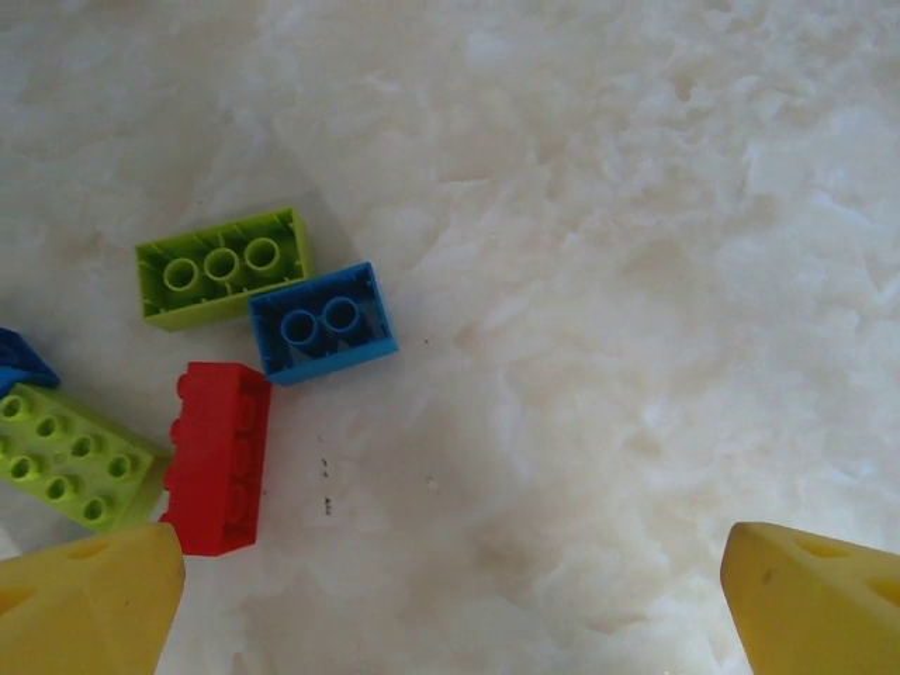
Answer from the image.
- Say right or left: where are the gripper jaws relative to the red brick seen at (215,456) in the photo? Format: JSON
- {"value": "right"}
- With respect to the picture, does the red brick seen at (215,456) head down or up to reach the blue two-stud brick seen at (321,321)? Format: JSON
- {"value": "up"}
- Image-space vertical direction needed to move the red brick seen at (215,456) onto the lime three-stud brick seen at (222,266): up or down? Format: JSON
- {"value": "up"}
- Quick check: is the end effector to the left of the blue two-stud brick seen at (321,321)? Format: JSON
- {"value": false}
